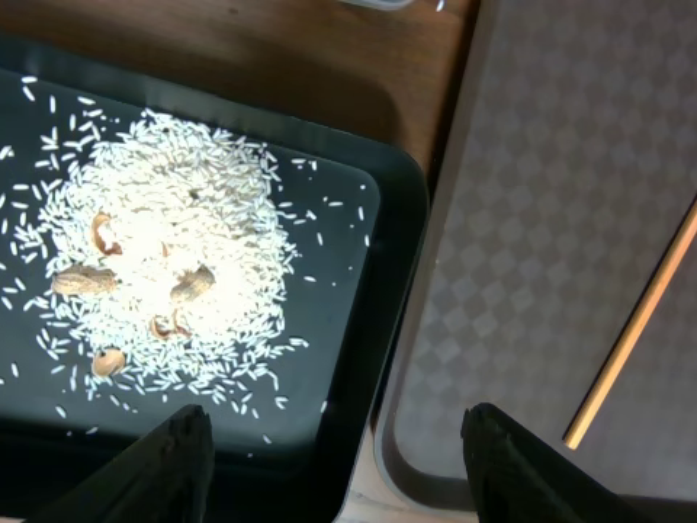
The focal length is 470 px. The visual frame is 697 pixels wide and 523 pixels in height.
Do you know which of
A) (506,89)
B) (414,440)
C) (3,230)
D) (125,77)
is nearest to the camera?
(125,77)

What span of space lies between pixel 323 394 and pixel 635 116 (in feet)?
0.731

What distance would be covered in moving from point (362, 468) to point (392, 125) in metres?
0.185

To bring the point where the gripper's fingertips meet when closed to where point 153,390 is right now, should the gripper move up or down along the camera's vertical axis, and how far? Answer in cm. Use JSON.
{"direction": "down", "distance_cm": 2.9}

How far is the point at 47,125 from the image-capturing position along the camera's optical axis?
7.81 inches

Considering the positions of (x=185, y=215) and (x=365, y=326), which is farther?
(x=365, y=326)

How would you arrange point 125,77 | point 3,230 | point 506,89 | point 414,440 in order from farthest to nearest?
point 414,440 > point 506,89 > point 3,230 > point 125,77

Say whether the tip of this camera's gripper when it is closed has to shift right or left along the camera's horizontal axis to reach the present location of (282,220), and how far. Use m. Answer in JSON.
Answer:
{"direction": "left", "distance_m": 0.028}

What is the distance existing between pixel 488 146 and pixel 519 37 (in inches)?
2.15

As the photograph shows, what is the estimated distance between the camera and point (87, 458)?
224 mm

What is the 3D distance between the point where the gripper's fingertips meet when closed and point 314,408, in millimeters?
160

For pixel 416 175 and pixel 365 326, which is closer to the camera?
pixel 416 175

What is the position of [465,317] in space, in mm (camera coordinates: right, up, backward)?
(62, -30, -255)

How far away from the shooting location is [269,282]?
228 mm

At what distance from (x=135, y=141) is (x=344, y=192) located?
98mm

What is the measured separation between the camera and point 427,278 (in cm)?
24.5

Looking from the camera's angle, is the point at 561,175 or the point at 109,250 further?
the point at 561,175

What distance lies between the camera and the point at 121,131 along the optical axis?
20.4 cm

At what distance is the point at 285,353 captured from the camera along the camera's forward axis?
23.9 cm

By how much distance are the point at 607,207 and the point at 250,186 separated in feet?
0.631

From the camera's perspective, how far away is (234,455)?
24.3 centimetres

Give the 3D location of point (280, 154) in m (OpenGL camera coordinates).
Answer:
(-0.032, 0.050, -0.220)

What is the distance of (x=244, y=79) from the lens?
21.4cm

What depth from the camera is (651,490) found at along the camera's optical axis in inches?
11.94

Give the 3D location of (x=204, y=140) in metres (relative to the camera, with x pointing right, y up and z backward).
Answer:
(-0.065, 0.055, -0.211)

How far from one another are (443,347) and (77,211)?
19.1 centimetres

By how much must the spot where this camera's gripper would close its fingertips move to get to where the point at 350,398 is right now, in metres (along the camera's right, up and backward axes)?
(0.005, -0.034, -0.137)
